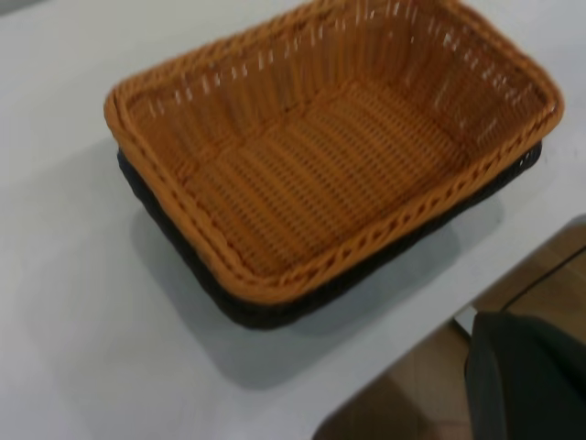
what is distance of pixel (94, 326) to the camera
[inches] 17.6
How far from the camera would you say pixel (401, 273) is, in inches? 19.6
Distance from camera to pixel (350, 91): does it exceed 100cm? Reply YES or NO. NO
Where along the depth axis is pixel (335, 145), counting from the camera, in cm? 52.1
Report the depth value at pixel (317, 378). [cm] 43.9
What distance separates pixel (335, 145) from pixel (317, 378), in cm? 21.2
